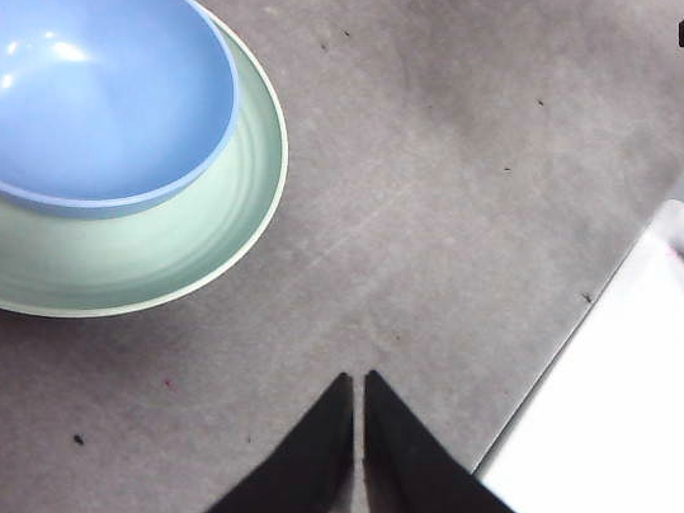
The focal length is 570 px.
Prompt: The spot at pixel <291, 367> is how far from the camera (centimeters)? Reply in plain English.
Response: Roughly 30.5cm.

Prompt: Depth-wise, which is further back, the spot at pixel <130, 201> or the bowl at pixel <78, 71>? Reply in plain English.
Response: The farther one is the bowl at pixel <78, 71>.

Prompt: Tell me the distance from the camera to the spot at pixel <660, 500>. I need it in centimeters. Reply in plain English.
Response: It's 35.8cm away.

